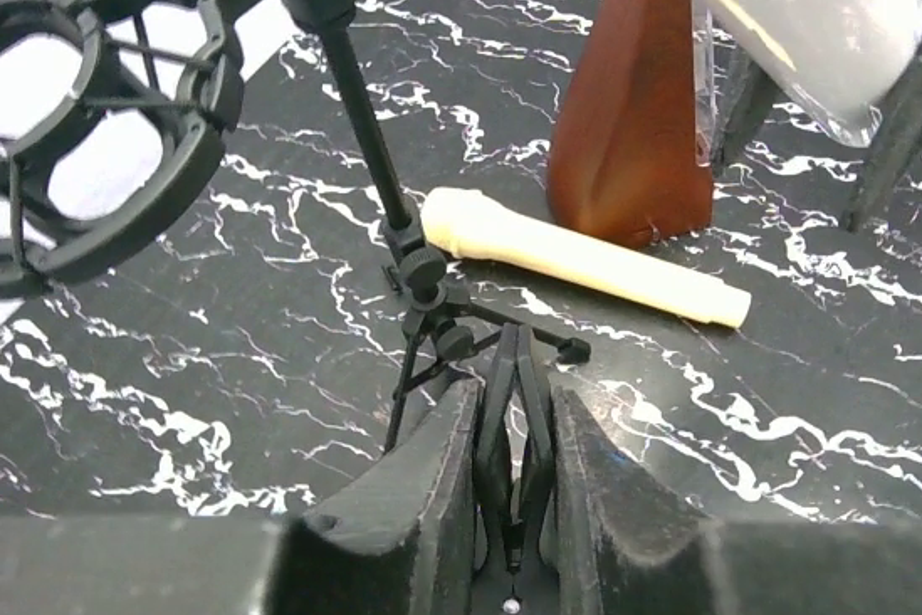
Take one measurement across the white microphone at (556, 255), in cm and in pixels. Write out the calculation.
Actual size ~ 23.1 cm
Endpoints: (424, 208), (741, 323)
Apparent size = sqrt((741 - 424)**2 + (323 - 208)**2) = 337 px
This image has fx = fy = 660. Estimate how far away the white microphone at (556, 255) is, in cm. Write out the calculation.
Distance = focal length * actual size / apparent size = 660 * 23.1 / 337 = 45.2 cm
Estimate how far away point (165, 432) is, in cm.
43.6
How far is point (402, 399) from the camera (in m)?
0.384
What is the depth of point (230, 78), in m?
0.162
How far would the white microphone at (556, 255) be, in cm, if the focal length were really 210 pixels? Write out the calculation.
Distance = focal length * actual size / apparent size = 210 * 23.1 / 337 = 14.4 cm
